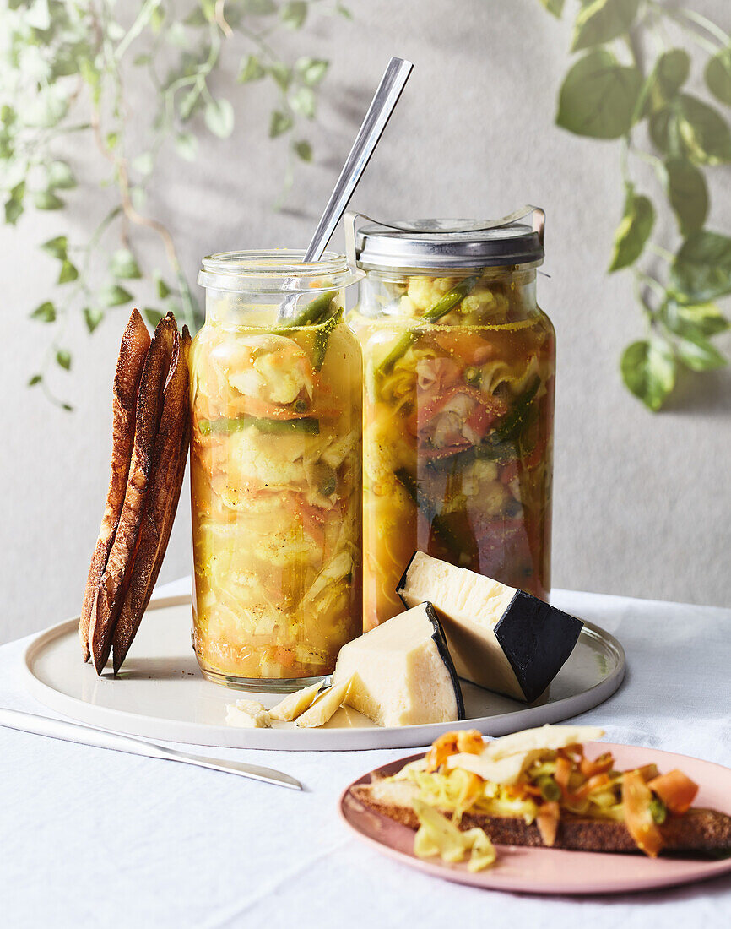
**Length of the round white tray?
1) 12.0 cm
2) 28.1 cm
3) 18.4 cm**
2)

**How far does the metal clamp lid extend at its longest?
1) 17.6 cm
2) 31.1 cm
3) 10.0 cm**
3)

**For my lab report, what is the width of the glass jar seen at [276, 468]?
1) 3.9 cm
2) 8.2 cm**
2)

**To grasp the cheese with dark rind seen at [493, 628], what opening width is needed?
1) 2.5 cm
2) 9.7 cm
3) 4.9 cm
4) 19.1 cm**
3)

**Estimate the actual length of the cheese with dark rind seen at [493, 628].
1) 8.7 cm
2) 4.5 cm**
1)

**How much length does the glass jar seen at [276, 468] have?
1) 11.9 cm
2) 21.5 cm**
2)

